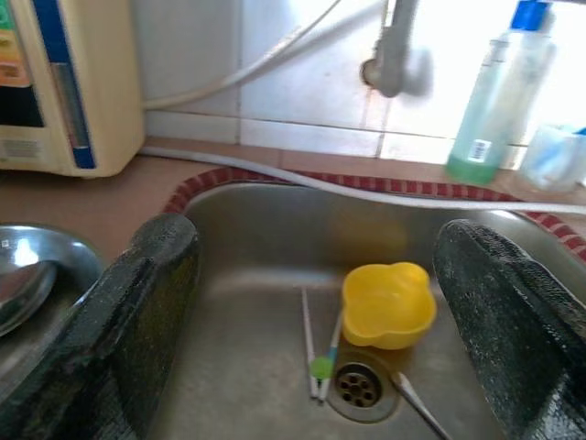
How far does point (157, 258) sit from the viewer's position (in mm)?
76

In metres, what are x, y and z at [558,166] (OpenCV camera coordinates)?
(0.326, -0.067, 0.440)

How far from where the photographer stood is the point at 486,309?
7.8 cm

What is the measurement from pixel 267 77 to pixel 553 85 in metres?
0.365

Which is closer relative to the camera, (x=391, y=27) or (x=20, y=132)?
(x=20, y=132)

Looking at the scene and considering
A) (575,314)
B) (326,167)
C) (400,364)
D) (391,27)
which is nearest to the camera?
(575,314)

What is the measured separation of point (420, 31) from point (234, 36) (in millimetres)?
220

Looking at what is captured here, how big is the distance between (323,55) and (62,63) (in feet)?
0.910

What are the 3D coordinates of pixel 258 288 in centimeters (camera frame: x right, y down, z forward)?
(-4.3, 8.7, 47.5)

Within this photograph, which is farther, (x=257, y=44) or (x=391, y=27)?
(x=257, y=44)

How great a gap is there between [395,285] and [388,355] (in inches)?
3.40

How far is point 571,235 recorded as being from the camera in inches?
15.27

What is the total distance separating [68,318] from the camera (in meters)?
0.061

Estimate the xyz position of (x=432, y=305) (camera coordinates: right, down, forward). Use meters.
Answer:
(0.162, 0.097, 0.420)

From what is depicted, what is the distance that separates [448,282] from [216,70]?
16.82 inches

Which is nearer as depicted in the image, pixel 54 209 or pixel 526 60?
pixel 54 209

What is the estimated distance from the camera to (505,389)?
0.071 meters

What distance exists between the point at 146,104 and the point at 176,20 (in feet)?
0.352

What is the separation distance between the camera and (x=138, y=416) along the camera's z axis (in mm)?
68

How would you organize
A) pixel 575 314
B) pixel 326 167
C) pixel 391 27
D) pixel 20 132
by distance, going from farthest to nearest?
1. pixel 326 167
2. pixel 391 27
3. pixel 20 132
4. pixel 575 314

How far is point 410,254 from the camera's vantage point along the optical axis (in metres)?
0.479

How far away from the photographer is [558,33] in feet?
1.414

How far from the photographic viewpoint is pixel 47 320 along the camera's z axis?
22.4 centimetres
